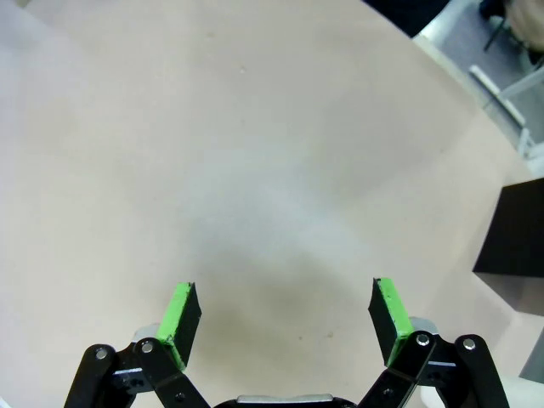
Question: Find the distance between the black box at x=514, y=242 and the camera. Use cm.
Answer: 24.0 centimetres

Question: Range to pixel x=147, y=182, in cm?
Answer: 24.3 centimetres

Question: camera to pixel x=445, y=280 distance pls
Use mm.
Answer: 274 millimetres

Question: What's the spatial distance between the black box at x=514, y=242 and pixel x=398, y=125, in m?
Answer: 0.170 metres

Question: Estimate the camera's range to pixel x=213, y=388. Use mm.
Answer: 235 millimetres

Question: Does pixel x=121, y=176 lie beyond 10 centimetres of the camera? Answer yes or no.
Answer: yes

